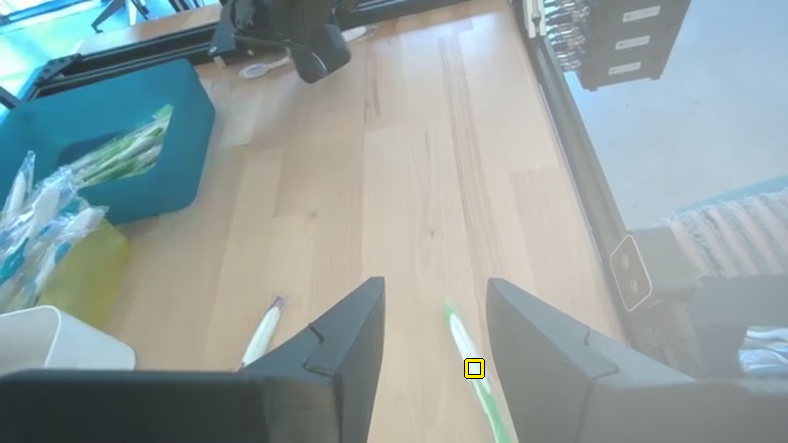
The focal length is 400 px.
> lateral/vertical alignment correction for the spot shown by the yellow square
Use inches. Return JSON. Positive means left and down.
{"left_in": -1.7, "down_in": 5.3}
